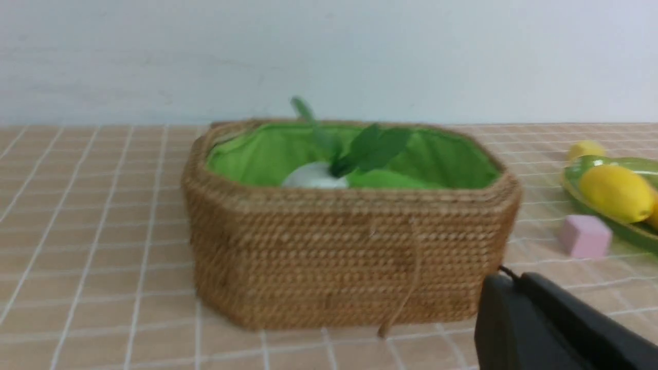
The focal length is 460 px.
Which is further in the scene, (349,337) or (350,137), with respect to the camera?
(350,137)

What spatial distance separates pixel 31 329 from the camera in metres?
0.336

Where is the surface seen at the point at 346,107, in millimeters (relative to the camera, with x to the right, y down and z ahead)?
(24, -142, 789)

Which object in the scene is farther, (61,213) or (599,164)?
(599,164)

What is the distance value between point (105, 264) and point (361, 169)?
0.811ft

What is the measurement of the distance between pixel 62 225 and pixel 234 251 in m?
0.237

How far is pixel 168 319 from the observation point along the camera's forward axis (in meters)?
0.355

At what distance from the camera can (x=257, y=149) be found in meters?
0.430

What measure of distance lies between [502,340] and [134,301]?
0.342 meters

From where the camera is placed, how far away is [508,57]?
0.815 m

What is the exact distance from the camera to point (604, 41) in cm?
84.2

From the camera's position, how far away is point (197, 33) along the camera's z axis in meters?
0.676

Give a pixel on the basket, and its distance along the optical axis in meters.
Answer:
[349, 257], 0.334 meters

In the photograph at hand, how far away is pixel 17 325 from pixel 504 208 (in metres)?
0.364

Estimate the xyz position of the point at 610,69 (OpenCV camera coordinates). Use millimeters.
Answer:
(523, -228, 876)

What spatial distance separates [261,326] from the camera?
35.1 cm

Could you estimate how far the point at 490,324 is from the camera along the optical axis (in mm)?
104

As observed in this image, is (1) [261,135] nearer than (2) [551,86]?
Yes
